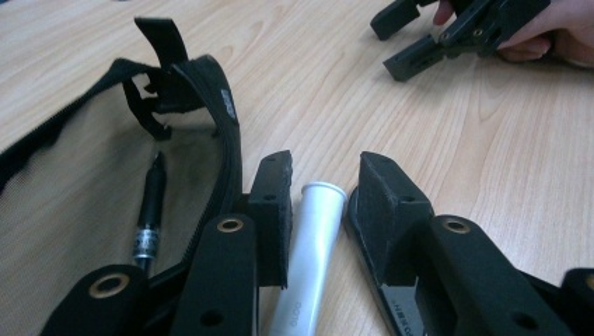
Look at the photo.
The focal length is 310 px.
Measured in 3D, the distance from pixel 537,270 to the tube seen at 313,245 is 128mm.
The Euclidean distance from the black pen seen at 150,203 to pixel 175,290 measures 130mm.
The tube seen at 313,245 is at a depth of 152mm.
